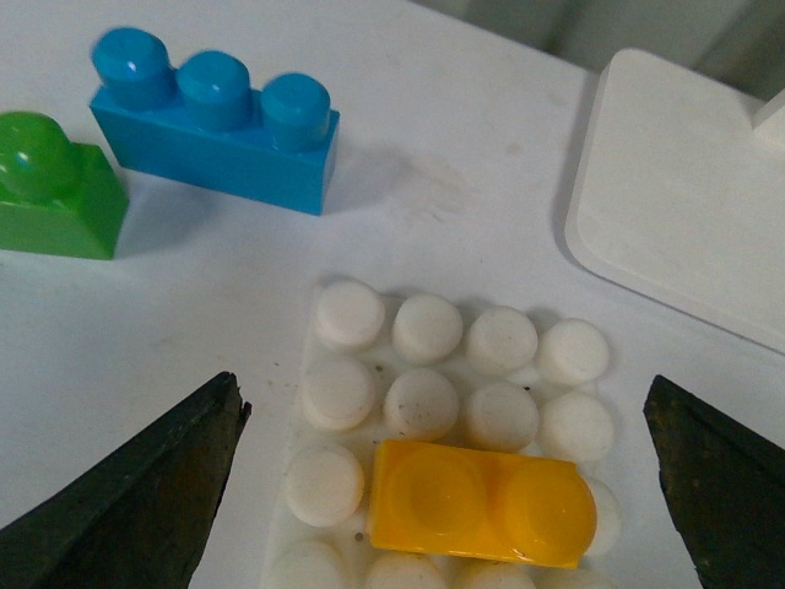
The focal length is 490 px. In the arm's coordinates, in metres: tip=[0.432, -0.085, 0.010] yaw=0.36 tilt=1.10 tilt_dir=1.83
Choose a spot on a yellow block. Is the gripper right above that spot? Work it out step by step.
Yellow block: at (443, 500)
Going straight down, the gripper lands at: (386, 458)
Offset right in the picture: about 0.015 m
Offset up in the picture: about -0.012 m
Picture right, in the arm's axes = (cos(yaw), sin(yaw)) = (cos(0.36), sin(0.36)) = (0.936, 0.352)
Picture up, in the arm's axes = (-sin(yaw), cos(yaw)) = (-0.352, 0.936)
Move = offset right * picture right + offset up * picture up = 0.015 * (0.936, 0.352) + (-0.012) * (-0.352, 0.936) = (0.018, -0.006) m
New position = tip + move = (0.432, -0.085) + (0.018, -0.006) = (0.450, -0.091) m
Distance to move = sqrt(0.018^2 + (-0.006)^2) = 0.019 m
Lined up (within 0.02 m)? 0.019 < 0.02, so yes
